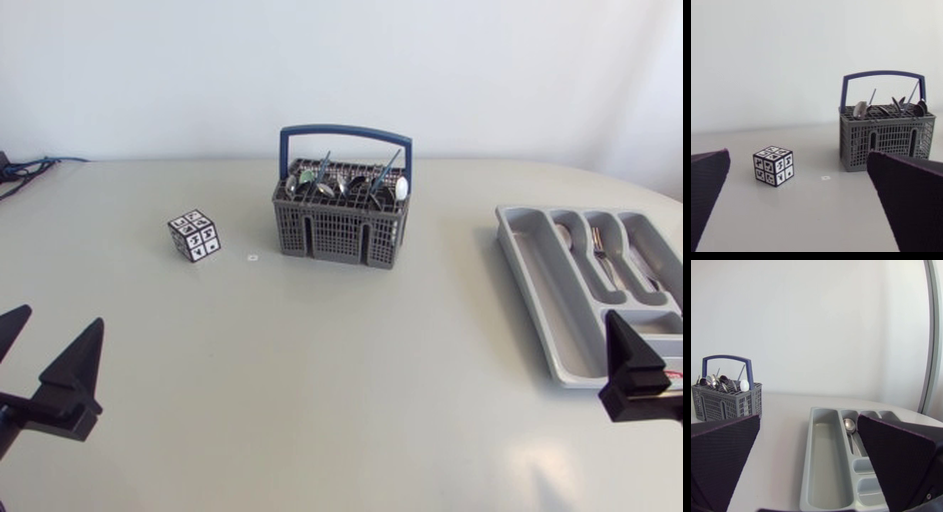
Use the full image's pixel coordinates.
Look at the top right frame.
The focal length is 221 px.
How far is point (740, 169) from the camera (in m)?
0.498
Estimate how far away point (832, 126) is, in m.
0.806
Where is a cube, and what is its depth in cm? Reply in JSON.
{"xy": [772, 166], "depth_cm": 41.6}
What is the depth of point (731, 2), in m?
0.710
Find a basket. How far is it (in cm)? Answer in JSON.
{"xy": [886, 137], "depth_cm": 45.0}
